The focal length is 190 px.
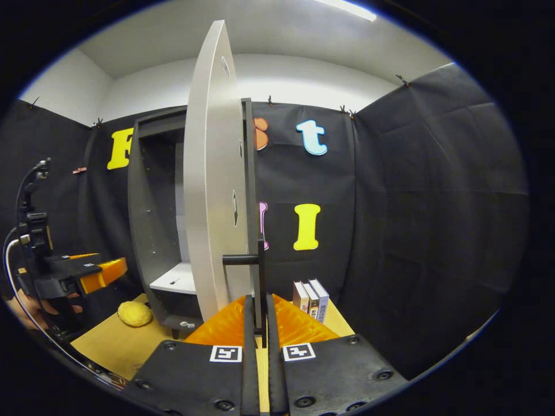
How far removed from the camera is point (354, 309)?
967 mm

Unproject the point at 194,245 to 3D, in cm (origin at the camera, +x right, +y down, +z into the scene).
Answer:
(-4.9, 2.6, 10.0)

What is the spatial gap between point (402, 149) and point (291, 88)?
92.9cm

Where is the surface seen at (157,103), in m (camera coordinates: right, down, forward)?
(-0.742, -0.792, 0.825)

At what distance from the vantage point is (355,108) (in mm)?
1184

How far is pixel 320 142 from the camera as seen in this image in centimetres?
107.4

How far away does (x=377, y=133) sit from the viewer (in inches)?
34.62

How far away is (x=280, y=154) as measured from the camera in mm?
1025

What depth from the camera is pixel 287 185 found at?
1.043 meters

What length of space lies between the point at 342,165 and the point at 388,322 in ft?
3.559

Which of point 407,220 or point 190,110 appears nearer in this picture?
point 190,110

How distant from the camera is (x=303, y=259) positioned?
1.079 metres

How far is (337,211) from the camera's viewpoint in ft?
3.610

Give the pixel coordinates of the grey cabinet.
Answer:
(143, 219)

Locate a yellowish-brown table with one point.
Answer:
(114, 346)

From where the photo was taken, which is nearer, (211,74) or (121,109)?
(211,74)

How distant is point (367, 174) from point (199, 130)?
1106 mm

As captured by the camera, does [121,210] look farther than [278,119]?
No

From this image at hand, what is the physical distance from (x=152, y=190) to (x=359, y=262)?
1139mm
